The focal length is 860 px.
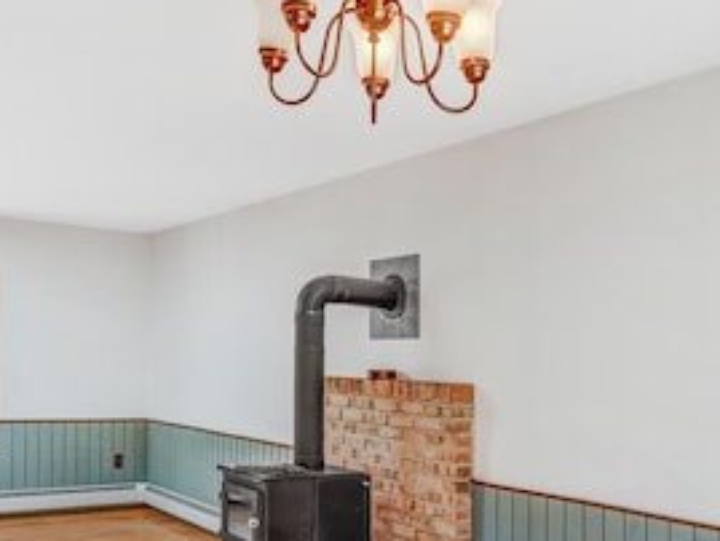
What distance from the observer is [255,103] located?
3.91 m

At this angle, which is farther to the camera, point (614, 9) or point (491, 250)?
point (491, 250)

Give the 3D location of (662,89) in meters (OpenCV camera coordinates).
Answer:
(1.17, -0.68, 3.43)

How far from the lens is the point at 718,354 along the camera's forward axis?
308cm

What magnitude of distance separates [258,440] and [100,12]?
11.7ft

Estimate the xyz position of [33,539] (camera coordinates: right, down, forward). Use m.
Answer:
(-2.35, 1.95, 6.04)

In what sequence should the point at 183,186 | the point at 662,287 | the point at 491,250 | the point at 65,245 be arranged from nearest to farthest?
1. the point at 662,287
2. the point at 491,250
3. the point at 183,186
4. the point at 65,245

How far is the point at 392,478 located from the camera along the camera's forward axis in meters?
4.42

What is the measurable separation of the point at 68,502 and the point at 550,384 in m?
4.96

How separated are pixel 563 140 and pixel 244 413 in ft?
10.6

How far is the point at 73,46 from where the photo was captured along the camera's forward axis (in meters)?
3.24

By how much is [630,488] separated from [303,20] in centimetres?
229

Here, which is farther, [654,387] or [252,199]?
[252,199]

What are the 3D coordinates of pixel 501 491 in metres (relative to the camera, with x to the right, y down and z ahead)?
(0.67, 1.04, 3.89)

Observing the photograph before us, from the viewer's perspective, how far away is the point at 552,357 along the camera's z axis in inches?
147

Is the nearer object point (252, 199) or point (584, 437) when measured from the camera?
point (584, 437)

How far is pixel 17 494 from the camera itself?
22.6 feet

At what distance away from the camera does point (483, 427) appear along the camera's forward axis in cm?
405

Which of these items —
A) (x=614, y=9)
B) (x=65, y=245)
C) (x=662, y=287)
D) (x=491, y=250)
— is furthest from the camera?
(x=65, y=245)

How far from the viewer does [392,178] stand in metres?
4.85

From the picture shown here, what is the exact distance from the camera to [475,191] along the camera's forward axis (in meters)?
4.27

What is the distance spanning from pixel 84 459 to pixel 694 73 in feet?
19.1

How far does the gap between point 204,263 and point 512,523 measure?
12.3ft
